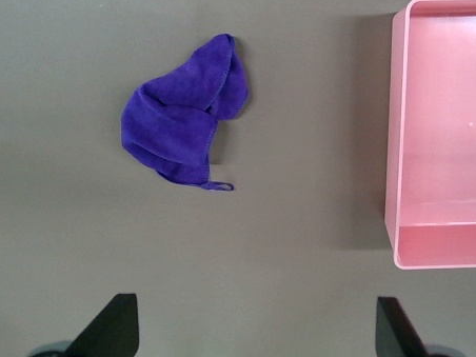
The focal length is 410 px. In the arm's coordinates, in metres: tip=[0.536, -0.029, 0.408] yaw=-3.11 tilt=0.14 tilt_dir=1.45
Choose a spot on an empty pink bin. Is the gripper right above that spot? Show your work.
Empty pink bin: pixel (397, 134)
Where the gripper would land: (283, 122)
Offset right in the image ≈ 0.137 m
Offset up in the image ≈ -0.001 m
Image right, in the arm's axes = (cos(yaw), sin(yaw)) = (cos(-3.11), sin(-3.11)) = (-1.000, -0.032)
Image up, in the arm's axes = (-sin(yaw), cos(yaw)) = (0.032, -1.000)
Move = offset right × image right + offset up × image up = 0.137 × (-1.000, -0.032) + (-0.001) × (0.032, -1.000) = (-0.137, -0.003) m
Goal = tip + move = (0.536, -0.029) + (-0.137, -0.003) = (0.399, -0.032) m
Length of the move = √((-0.137)² + (-0.003)²) = 0.137 m
Lined up (within 0.02 m)? 0.137 ≥ 0.02, so no
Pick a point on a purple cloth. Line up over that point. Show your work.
Purple cloth: pixel (185, 113)
Where the gripper would land: (283, 122)
Offset right in the image ≈ -0.122 m
Offset up in the image ≈ 0.022 m
Image right, in the arm's axes = (cos(yaw), sin(yaw)) = (cos(-3.11), sin(-3.11)) = (-1.000, -0.032)
Image up, in the arm's axes = (-sin(yaw), cos(yaw)) = (0.032, -1.000)
Move = offset right × image right + offset up × image up = -0.122 × (-1.000, -0.032) + 0.022 × (0.032, -1.000) = (0.123, -0.018) m
Goal = tip + move = (0.536, -0.029) + (0.123, -0.018) = (0.659, -0.047) m
Length of the move = √(0.123² + (-0.018)²) = 0.124 m
Lined up before moving (within 0.02 m)? 0.124 ≥ 0.02, so no
